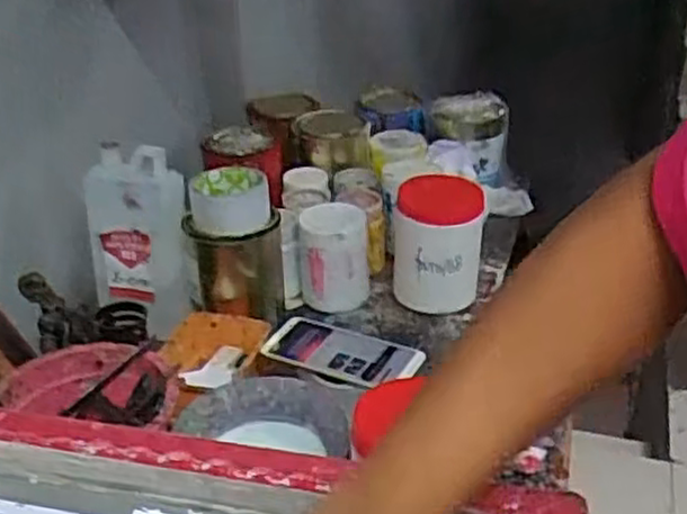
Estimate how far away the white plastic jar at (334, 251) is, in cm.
100.5
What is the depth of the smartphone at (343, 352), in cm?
85.5
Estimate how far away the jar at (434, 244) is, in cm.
100.4
